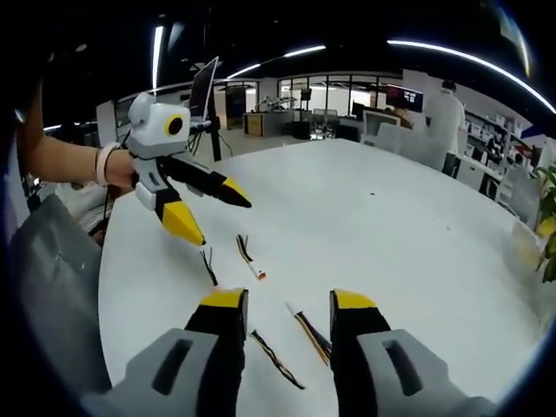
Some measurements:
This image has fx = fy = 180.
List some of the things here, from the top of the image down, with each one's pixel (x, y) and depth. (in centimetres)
1. black computer monitor: [202, 82], 52.7 cm
2. black computer monitor: [305, 93], 408.4 cm
3. black computer monitor: [397, 96], 207.4 cm
4. black computer monitor: [358, 109], 388.6 cm
5. white chair: [373, 121], 164.7 cm
6. gray chair: [325, 122], 434.1 cm
7. white chair: [388, 138], 92.5 cm
8. black orange wire bundle: [241, 241], 27.8 cm
9. black orange wire bundle: [322, 346], 14.5 cm
10. black orange wire bundle: [270, 353], 14.0 cm

